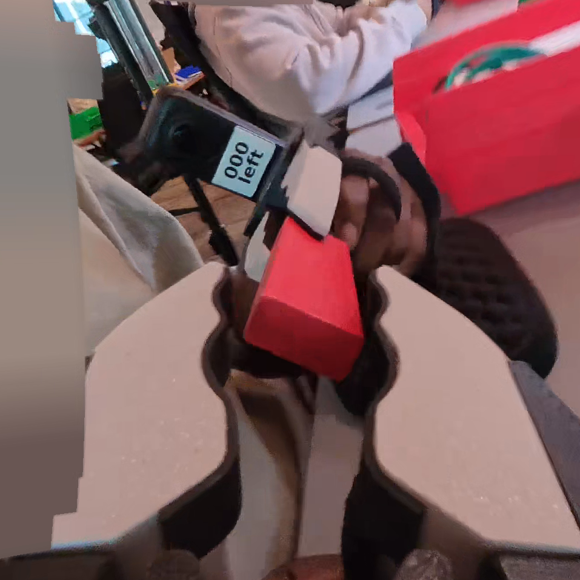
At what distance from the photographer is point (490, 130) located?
1.171 ft

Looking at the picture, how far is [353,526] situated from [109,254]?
0.692 ft

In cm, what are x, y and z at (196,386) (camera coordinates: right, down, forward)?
(-1.7, 1.7, 8.7)

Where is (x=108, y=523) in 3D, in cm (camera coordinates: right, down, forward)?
(-2.4, 3.1, 6.4)

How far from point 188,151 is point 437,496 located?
0.274 m

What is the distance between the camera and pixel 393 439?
76 millimetres

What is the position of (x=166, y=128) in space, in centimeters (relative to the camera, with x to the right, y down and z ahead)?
(-7.3, -9.6, 29.3)

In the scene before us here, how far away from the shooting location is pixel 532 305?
0.844 feet

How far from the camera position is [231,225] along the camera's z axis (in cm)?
269.7

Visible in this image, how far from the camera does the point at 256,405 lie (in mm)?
321

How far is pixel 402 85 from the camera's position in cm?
52.9

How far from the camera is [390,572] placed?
18.8 centimetres

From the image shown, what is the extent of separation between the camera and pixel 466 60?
441mm

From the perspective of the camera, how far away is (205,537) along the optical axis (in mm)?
72
